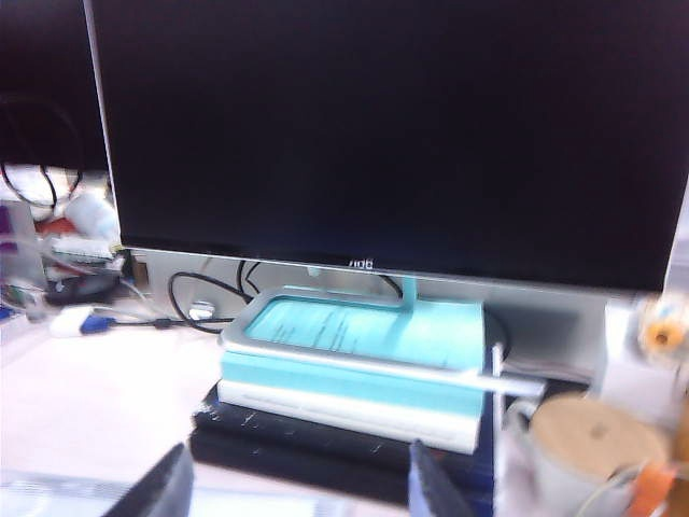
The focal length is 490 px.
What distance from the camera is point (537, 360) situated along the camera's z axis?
646 millimetres

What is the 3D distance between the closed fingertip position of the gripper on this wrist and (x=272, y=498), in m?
0.394

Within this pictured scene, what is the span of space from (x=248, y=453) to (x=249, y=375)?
7.1 centimetres

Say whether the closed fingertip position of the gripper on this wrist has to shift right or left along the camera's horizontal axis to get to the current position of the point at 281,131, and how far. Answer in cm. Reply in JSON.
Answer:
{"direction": "left", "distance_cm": 5.4}

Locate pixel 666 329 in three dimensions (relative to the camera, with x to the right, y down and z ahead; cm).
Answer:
(27.5, 6.3, 42.7)

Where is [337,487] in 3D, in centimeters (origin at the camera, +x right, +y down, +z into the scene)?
(-1.2, 20.8, 44.4)

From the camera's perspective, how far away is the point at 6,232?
77.3 centimetres

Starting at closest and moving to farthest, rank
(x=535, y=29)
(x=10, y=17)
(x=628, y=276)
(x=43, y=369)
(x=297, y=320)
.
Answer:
1. (x=535, y=29)
2. (x=628, y=276)
3. (x=297, y=320)
4. (x=43, y=369)
5. (x=10, y=17)

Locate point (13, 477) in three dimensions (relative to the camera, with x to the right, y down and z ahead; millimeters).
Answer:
(-316, 207, 457)

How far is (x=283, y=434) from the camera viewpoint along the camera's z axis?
0.457m

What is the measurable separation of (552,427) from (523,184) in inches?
8.18

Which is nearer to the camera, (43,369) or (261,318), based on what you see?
(261,318)

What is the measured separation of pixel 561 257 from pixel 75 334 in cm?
64.2

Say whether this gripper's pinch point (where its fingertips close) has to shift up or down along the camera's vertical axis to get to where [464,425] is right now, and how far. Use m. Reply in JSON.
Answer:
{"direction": "down", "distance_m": 0.111}

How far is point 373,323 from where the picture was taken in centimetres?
54.3

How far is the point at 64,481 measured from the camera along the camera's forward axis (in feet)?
1.488

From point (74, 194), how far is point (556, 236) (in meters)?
0.803

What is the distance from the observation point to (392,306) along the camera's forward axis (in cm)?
57.1

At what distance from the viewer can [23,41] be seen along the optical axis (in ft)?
2.500

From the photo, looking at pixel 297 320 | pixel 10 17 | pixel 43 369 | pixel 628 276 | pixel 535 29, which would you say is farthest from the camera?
pixel 10 17

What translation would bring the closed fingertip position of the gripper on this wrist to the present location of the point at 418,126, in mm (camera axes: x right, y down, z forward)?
(67, -149, 323)

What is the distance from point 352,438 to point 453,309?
20.4cm

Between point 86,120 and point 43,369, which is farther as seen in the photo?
point 86,120

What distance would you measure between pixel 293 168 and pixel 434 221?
0.139 meters

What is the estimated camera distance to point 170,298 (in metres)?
0.735

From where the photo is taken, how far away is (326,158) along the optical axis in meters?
0.446

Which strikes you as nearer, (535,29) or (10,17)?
(535,29)
